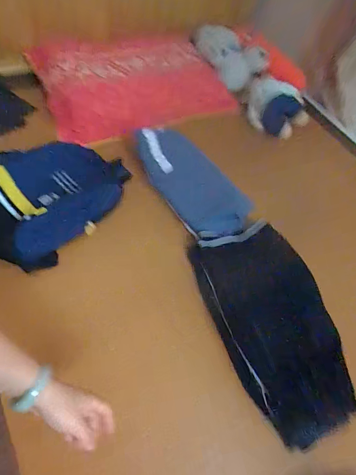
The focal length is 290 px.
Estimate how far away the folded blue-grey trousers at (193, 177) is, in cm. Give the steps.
Endpoints: (137, 130), (240, 232)
Physical span ≈ 41.8 cm
Span in pixels = √((240 - 137)² + (232 - 130)²) = 145 px
Distance from the camera = focal length × physical span / span in pixels = 290 × 41.8 / 145 = 83.6 cm
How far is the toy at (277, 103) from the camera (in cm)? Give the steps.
Endpoints: (275, 78), (275, 137)
Physical span ≈ 21.1 cm
Span in pixels = 137 - 78 = 59 px
Distance from the camera = focal length × physical span / span in pixels = 290 × 21.1 / 59 = 103.7 cm
